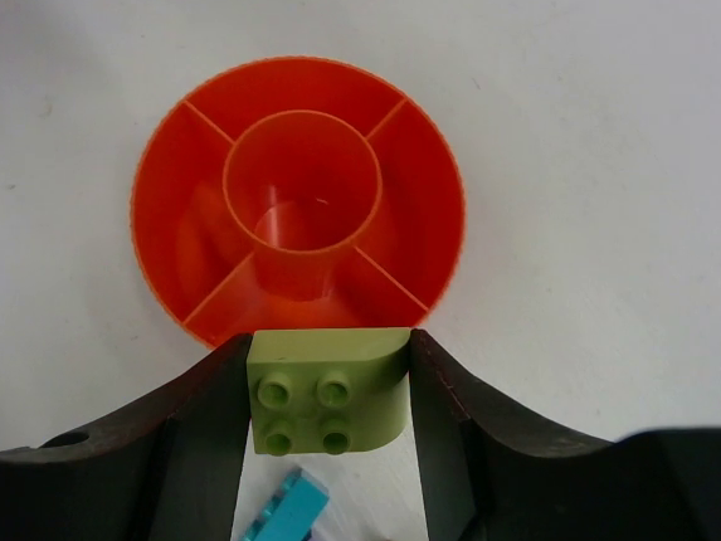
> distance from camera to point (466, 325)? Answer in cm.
It's roughly 31.2cm from the lens.
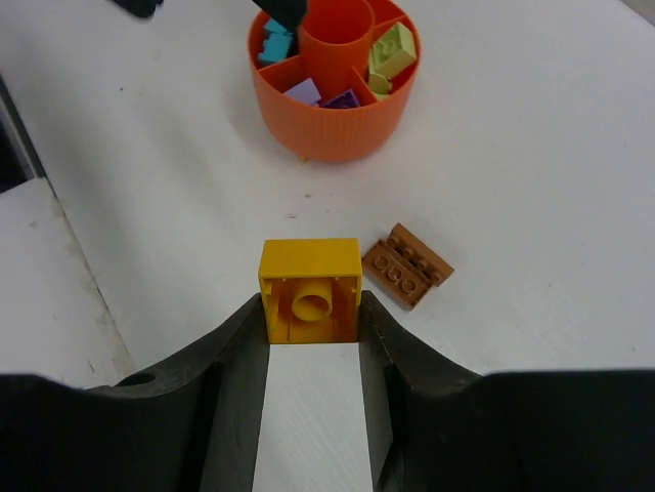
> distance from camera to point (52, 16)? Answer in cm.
It's roughly 46.7cm from the lens.
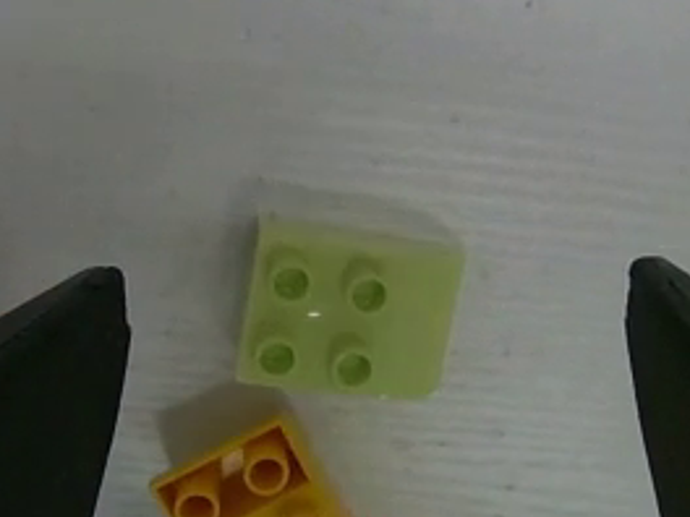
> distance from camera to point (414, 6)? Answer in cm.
It's roughly 22.3cm from the lens.
